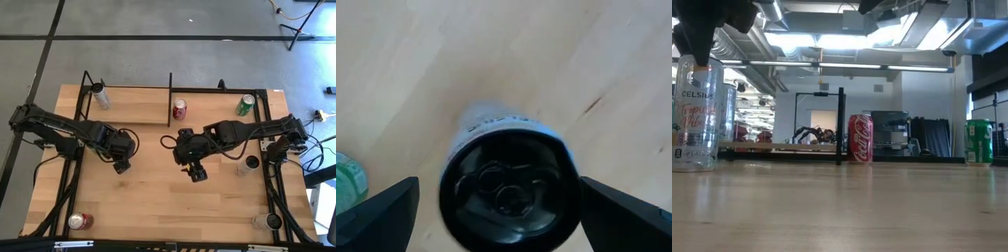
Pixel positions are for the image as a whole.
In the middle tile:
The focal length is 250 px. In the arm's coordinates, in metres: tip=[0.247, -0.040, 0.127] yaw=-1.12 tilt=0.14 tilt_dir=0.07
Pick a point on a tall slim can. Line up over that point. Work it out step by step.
Tall slim can: at (509, 187)
Spot straight below the gripper: (494, 186)
Gap right in the image ≈ 0.005 m
Gap up in the image ≈ 0.003 m
Image right, in the arm's axes = (cos(yaw), sin(yaw)) = (cos(-1.12), sin(-1.12)) = (0.436, -0.900)
Image up, in the arm's axes = (-sin(yaw), cos(yaw)) = (0.900, 0.436)
Move = gap right × image right + gap up × image up = 0.005 × (0.436, -0.900) + 0.003 × (0.900, 0.436) = (0.005, -0.003) m
Target = tip + move = (0.247, -0.040) + (0.005, -0.003) = (0.252, -0.043) m
Length of the move = √(0.005² + (-0.003)²) = 0.006 m
Lined up before the move (within 0.02 m)? 0.006 < 0.02, so yes
